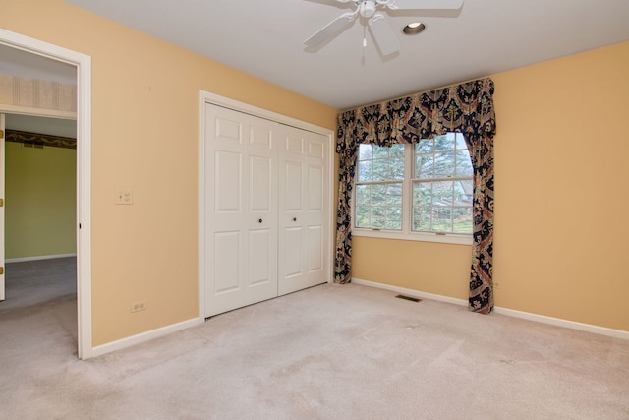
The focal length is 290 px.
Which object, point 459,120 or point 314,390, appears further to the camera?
point 459,120

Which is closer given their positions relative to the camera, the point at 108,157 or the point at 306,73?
the point at 108,157

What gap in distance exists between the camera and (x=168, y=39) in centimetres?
258

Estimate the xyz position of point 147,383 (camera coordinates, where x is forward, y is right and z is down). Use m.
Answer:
(1.89, -1.07, 1.11)

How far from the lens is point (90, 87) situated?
2215 millimetres

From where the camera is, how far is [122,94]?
2.37 meters

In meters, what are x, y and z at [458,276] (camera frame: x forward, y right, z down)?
(3.46, 1.69, 0.78)

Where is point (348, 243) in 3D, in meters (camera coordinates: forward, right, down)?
(4.36, 0.50, 0.49)

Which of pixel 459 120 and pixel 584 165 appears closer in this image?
pixel 584 165

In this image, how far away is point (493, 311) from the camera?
10.5 feet

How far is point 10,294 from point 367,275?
4.63m

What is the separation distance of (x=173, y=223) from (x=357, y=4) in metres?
2.26

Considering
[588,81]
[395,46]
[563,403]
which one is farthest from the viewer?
[588,81]

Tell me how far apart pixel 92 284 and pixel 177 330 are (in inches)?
32.6

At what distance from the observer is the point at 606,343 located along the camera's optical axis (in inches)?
97.5

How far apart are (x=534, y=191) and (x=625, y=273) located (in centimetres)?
98

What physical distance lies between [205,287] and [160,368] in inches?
36.6

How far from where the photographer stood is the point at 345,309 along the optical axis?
10.7 ft

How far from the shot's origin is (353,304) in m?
3.44

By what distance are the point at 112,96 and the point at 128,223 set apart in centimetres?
101

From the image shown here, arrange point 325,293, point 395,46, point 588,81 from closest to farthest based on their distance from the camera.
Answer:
1. point 395,46
2. point 588,81
3. point 325,293

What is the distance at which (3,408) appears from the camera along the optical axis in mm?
1632

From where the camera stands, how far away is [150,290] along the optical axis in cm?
255
